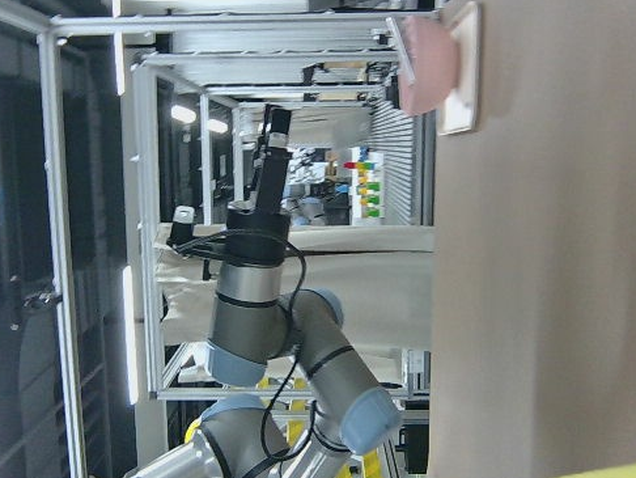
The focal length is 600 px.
How far off is the point at (x=360, y=274) from whoever took this picture (cm)? Just the number.
204.6
How far off is the point at (x=483, y=59) from whoever took this picture (cm)? Just the number.
101.7
How far off is the point at (x=251, y=261) from whoever took this picture (cm)? Just the number.
61.2
How far off is the point at (x=402, y=26) from whoever took this picture (cm)? Just the number.
123.5
How far off is the point at (x=274, y=148) from whoever took this picture (cm)? Just the number.
62.4
How far off is the point at (x=618, y=426) from whoever took this picture (cm)? Just the number.
56.5
please estimate depth for the point at (x=514, y=123)
Report lengths in cm. Just the number.
85.4
